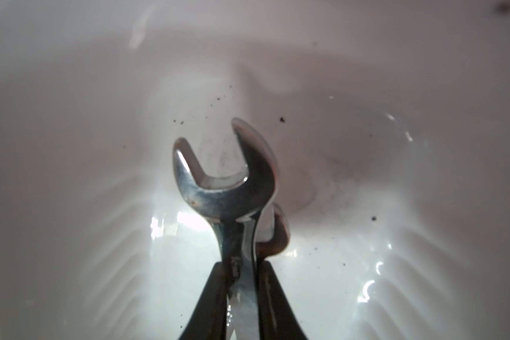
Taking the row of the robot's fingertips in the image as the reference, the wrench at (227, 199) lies above it.
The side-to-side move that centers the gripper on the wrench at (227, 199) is 0.6 centimetres left.
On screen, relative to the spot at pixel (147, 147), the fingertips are lower.
